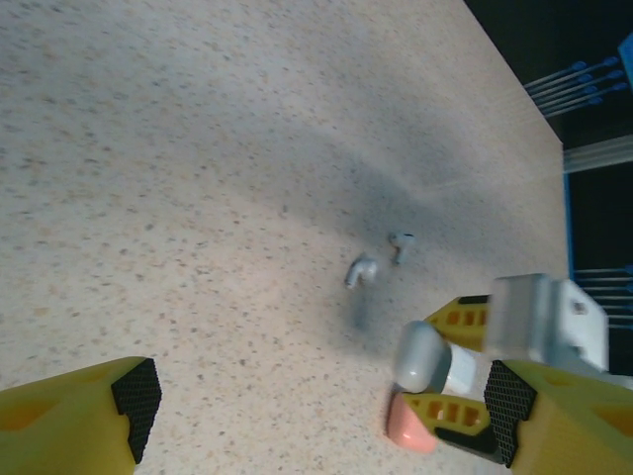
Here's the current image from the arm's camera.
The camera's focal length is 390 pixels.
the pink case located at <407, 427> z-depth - 0.309 m.
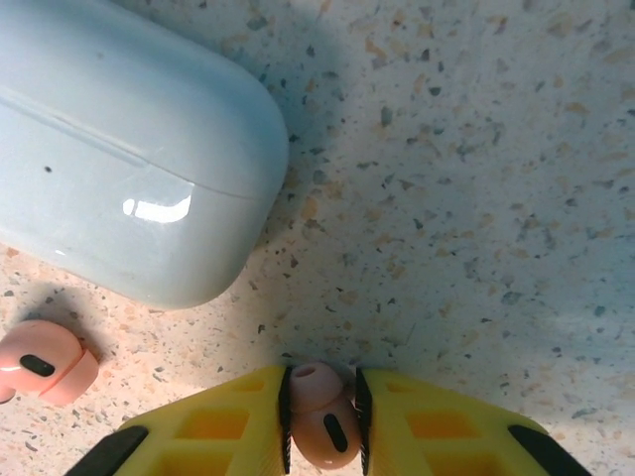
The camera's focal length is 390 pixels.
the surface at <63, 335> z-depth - 0.089 m.
